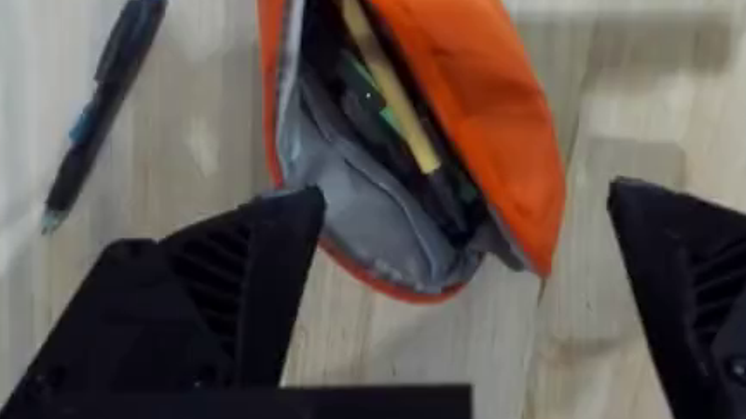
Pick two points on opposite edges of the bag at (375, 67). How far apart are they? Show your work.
Physical span ≈ 9.9 cm
Endpoints: (262, 95), (515, 34)
Apparent span = √((515 − 262)² + (95 − 34)²) = 260 px
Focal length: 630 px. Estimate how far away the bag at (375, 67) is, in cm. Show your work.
Distance from the camera = focal length × physical span ÷ apparent span = 630 × 9.9 ÷ 260 = 24.0 cm
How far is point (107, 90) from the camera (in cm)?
32.1
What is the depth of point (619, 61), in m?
0.315
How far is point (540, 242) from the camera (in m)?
0.255
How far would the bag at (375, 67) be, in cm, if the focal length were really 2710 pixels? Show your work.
Distance from the camera = focal length × physical span ÷ apparent span = 2710 × 9.9 ÷ 260 = 103.2 cm
